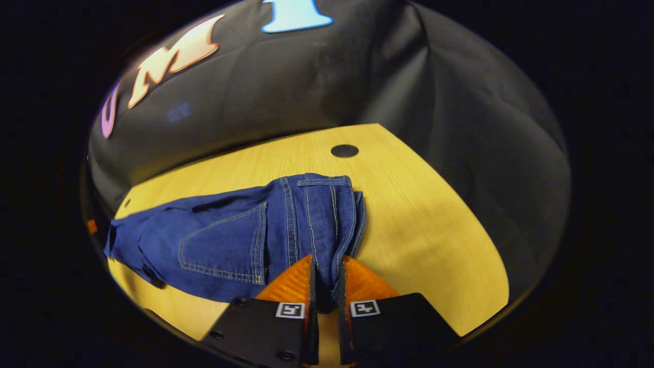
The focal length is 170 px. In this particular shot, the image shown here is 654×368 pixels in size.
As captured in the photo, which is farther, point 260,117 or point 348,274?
point 260,117

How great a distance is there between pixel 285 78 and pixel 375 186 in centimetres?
30.9

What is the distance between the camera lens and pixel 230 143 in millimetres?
350

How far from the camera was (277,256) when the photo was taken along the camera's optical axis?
133 mm

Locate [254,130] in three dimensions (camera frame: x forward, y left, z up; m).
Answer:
(0.339, 0.174, 0.157)

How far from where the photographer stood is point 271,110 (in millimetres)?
313

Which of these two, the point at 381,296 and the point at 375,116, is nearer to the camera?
the point at 381,296

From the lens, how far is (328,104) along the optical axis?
1.084ft

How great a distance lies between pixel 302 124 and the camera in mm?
359

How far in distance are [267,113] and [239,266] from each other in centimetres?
34.1

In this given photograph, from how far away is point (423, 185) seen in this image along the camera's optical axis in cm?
20.4

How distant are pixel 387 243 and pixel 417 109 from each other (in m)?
0.401

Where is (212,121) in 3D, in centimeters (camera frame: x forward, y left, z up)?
(28.6, 27.6, 18.1)

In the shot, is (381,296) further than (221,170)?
No

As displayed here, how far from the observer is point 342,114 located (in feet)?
1.188

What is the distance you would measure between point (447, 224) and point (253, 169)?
32.0 centimetres

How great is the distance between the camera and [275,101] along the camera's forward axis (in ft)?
0.985
